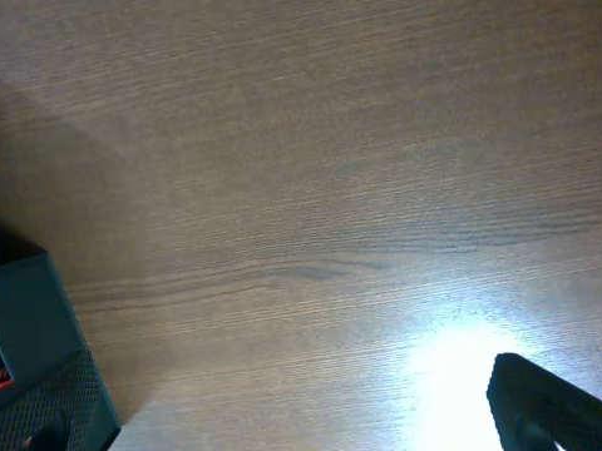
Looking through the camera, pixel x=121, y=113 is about 0.335 meters away.
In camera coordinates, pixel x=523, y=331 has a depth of 0.359 meters.
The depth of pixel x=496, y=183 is 0.339 meters.
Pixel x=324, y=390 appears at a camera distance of 0.370 meters.
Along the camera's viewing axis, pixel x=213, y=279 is 0.355 meters out.
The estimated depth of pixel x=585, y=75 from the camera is 0.325 meters.
